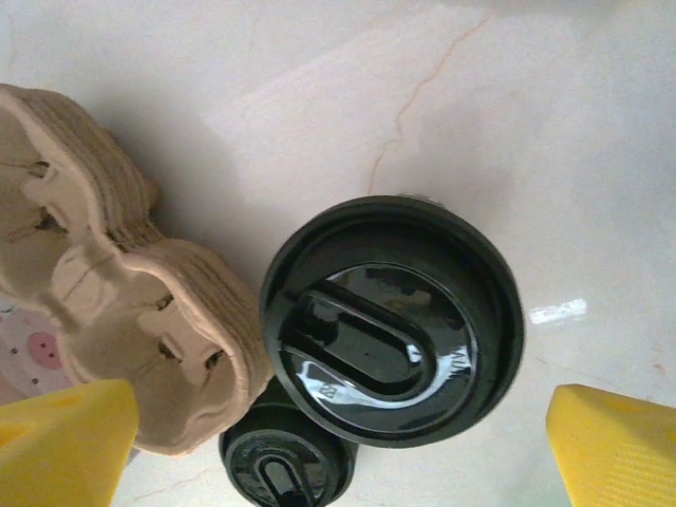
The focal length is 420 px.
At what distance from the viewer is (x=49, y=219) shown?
0.846 feet

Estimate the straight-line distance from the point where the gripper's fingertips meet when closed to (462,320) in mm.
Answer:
43

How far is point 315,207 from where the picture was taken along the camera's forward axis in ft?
0.81

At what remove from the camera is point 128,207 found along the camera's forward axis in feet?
0.70

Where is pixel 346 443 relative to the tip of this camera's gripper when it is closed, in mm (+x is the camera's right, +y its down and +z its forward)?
(5, 84, 162)

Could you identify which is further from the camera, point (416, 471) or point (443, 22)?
point (416, 471)

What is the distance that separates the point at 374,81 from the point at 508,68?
67mm

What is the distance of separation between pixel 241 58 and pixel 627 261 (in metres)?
0.23

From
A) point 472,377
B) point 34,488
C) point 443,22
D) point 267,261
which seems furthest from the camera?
point 267,261

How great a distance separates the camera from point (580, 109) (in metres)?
0.20

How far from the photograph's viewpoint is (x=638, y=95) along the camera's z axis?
192 mm

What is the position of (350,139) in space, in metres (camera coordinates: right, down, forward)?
(0.008, -0.063, 0.231)

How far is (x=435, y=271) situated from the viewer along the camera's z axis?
115mm

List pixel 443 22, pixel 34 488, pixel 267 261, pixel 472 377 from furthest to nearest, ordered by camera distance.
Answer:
pixel 267 261 → pixel 443 22 → pixel 472 377 → pixel 34 488

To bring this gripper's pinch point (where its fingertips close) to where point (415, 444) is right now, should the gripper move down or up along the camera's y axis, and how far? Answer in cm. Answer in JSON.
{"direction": "down", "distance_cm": 2.9}

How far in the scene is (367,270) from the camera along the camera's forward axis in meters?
0.12

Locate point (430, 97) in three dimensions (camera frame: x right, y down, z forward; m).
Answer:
(0.049, -0.081, 0.215)

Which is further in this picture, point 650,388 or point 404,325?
point 650,388

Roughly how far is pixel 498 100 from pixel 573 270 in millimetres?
98

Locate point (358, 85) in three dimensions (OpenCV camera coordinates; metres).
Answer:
(0.012, -0.090, 0.222)

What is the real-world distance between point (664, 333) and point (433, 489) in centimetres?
17.4

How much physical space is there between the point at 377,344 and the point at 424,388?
2.0 centimetres

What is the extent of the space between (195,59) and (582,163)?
0.22m

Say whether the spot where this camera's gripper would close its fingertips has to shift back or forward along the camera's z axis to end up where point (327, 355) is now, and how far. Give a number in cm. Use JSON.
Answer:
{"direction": "forward", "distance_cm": 3.9}

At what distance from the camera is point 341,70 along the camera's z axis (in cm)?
22.2

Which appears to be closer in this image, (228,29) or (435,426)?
(435,426)

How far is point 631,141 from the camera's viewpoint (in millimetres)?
198
